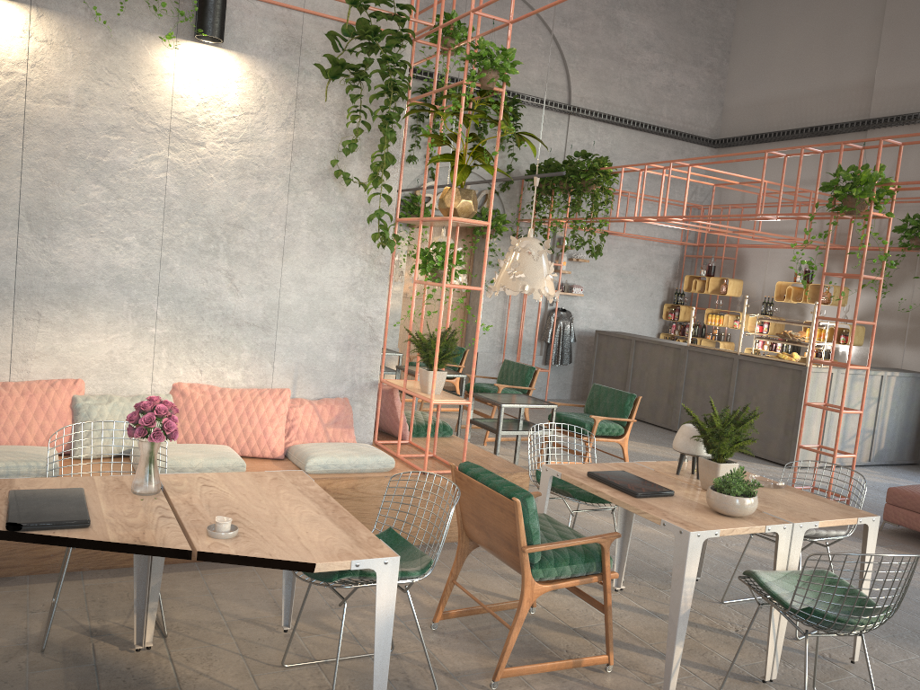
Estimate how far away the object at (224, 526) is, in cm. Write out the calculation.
Edge pixels: (207, 528), (238, 528)
Actual span ≈ 11.4 cm
Span in pixels = 238 - 207 = 31 px
Focal length ≈ 800 px
Distance from the camera = focal length · actual span / span in pixels = 800 · 11.4 / 31 = 294.2 cm
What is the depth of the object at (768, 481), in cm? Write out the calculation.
Edge pixels: (747, 474), (784, 484)
Actual span ≈ 23.1 cm
Span in pixels = √((784 - 747)² + (484 - 474)²) = 38 px
Distance from the camera = focal length · actual span / span in pixels = 800 · 23.1 / 38 = 486.3 cm
